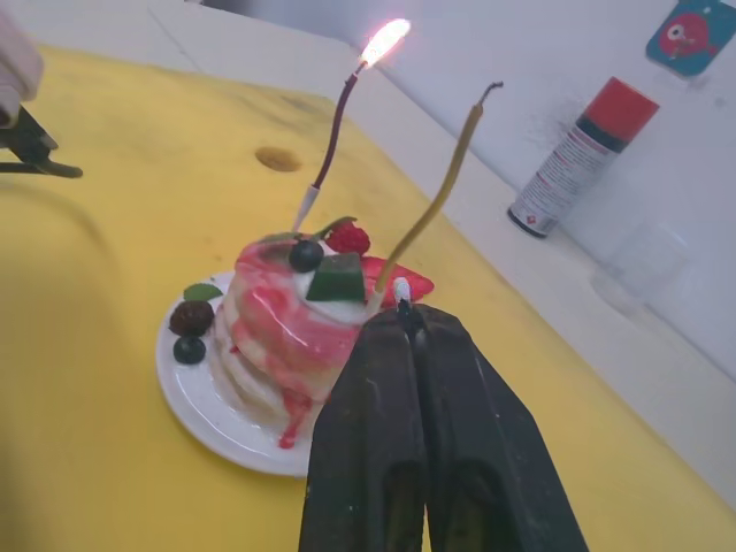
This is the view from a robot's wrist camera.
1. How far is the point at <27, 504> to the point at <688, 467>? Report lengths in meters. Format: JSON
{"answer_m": 0.418}
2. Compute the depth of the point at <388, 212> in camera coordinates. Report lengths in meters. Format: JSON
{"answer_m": 0.411}
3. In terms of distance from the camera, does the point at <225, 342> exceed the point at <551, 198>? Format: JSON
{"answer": false}
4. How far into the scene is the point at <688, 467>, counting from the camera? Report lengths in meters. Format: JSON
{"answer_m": 0.344}
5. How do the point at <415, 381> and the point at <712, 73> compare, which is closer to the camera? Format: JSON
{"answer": "point at <415, 381>"}
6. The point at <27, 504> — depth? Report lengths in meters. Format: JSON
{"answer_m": 0.150}
